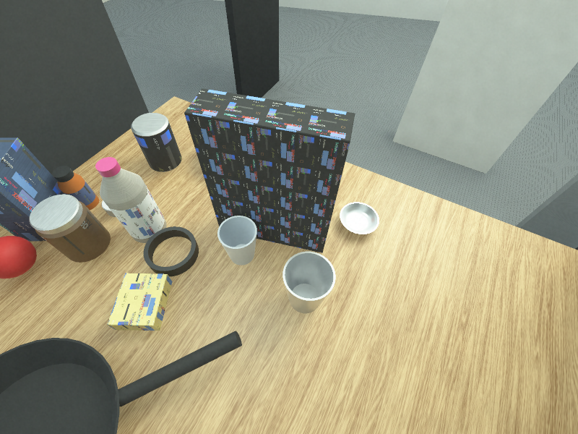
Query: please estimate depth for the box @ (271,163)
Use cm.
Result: 39.9
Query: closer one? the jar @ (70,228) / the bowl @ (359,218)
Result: jar
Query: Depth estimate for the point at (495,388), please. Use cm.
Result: 43.9
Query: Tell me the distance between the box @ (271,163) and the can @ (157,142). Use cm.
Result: 32.8
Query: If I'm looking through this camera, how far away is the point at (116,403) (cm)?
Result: 38.0
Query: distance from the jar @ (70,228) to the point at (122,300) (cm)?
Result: 14.2
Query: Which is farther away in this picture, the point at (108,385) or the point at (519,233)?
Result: point at (519,233)
